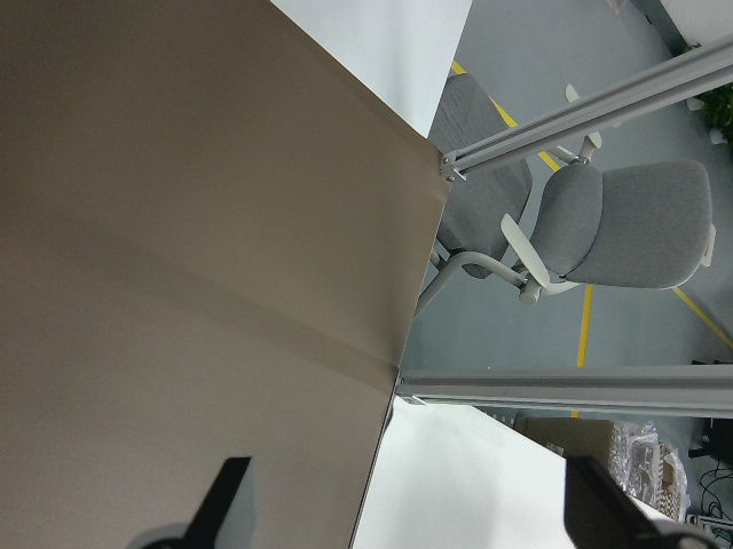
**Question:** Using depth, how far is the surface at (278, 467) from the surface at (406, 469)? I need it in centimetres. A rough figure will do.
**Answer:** about 17cm

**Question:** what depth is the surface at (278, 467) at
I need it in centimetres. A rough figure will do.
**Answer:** about 47cm

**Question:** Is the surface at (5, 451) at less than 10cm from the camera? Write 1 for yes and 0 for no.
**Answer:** 0

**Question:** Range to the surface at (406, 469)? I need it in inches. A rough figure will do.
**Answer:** about 23in

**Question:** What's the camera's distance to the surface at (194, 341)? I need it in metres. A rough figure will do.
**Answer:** about 0.44m

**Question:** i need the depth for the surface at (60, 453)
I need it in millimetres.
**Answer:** about 370mm

